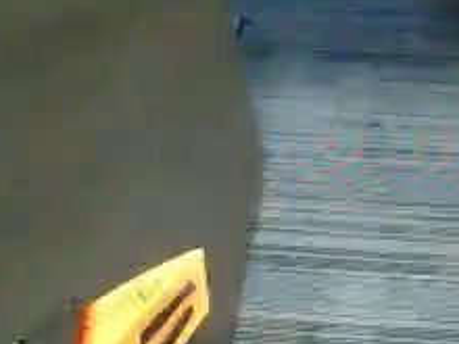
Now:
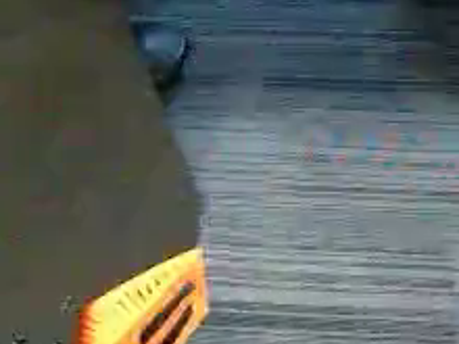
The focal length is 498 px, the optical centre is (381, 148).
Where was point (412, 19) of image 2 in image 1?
[450, 0]
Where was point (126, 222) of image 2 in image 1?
[221, 164]
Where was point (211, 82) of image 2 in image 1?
[265, 55]
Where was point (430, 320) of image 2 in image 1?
out of view
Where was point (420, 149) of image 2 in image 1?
out of view
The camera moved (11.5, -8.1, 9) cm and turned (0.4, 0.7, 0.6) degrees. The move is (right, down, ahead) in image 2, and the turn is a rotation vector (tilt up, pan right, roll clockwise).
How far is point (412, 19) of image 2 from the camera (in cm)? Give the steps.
Match in image 1: (450, 0)
Lens distortion: small
Without the rotation = (450, 0) rotated by (-0.4, -0.7, -0.6) degrees = (442, 3)
Disparity in x = 442 - 412 = 30 px
Pixels from centre = 442 - 381 = 61 px
Depth = (focal length × move right - pixels from centre × move ahead) / disparity = (498 × 11.5 - 61 × 9) / 30 = (5727 - 549) / 30 = 5178 / 30 = 172.6 cm
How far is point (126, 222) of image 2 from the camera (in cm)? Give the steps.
Match in image 1: (221, 164)
Lens distortion: small
Without the rotation = (221, 164) rotated by (-0.4, -0.7, -0.6) degrees = (214, 169)
Disparity in x = 214 - 126 = 88 px
Pixels from centre = 214 - 381 = -167 px
Depth = (focal length × move right - pixels from centre × move ahead) / disparity = (498 × 11.5 - (-167) × 9) / 88 = (5727 - (-1503)) / 88 = 7230 / 88 = 82.2 cm
